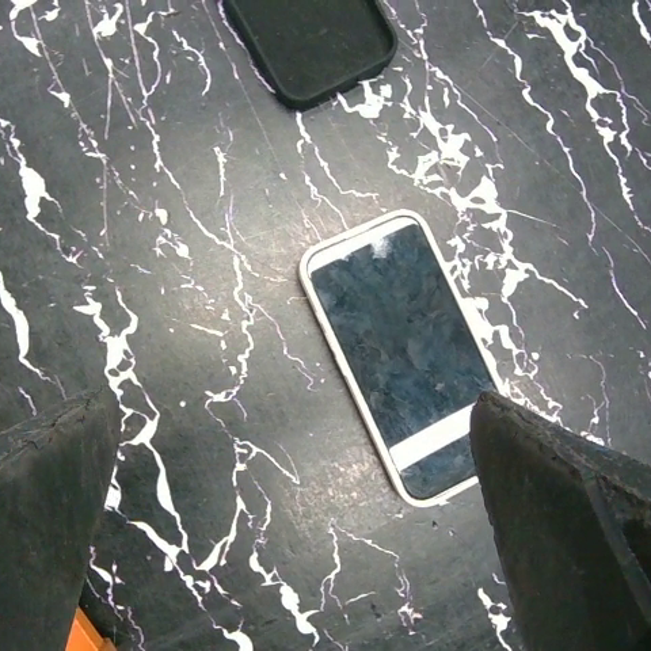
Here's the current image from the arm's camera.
(1) What's the minimum gripper opening that fits around the phone seen at 415,362?
Options: 3.1 centimetres | 4.8 centimetres | 7.3 centimetres
Solution: 7.3 centimetres
(2) From where this photo was taken, how far away is the black case seen at 319,41?
Options: 68.6 centimetres | 33.0 centimetres | 297.2 centimetres | 142.8 centimetres
Solution: 33.0 centimetres
(3) What is the longest measurement of the phone seen at 415,362?
Options: 32.3 centimetres | 22.2 centimetres | 15.2 centimetres
Solution: 15.2 centimetres
